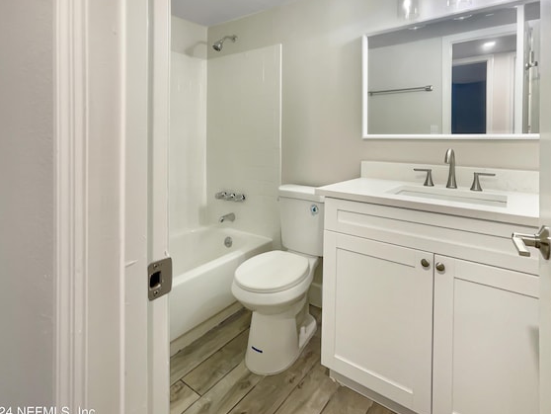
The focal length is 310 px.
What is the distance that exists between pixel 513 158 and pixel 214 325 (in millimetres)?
1916

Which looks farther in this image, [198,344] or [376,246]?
[198,344]

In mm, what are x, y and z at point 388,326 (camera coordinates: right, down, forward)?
(481, 504, 1322)

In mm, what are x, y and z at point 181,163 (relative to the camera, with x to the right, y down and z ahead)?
(-765, -358, 2577)

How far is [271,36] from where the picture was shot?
2237 mm

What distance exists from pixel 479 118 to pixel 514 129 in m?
0.16

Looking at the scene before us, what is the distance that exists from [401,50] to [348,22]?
1.31ft

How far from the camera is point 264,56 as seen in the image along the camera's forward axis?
228 centimetres

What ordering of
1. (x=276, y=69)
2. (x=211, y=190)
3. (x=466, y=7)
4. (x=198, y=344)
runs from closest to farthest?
(x=466, y=7), (x=198, y=344), (x=276, y=69), (x=211, y=190)

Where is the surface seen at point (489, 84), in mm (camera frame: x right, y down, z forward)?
(1052, -602, 1472)

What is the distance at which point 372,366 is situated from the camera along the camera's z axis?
1392 millimetres

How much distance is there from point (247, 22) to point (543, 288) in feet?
8.09

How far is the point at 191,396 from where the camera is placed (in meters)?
1.49

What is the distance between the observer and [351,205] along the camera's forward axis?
4.56 ft

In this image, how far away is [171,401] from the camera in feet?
4.78

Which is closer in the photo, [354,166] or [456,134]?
[456,134]

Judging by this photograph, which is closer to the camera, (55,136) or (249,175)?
(55,136)

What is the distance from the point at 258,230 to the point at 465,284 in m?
1.58

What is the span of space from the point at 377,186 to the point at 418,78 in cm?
68

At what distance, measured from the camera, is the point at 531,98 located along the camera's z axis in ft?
4.47

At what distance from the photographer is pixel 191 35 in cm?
253

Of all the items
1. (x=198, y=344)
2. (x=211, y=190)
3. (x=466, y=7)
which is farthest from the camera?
(x=211, y=190)

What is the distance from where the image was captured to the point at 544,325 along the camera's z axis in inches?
25.0
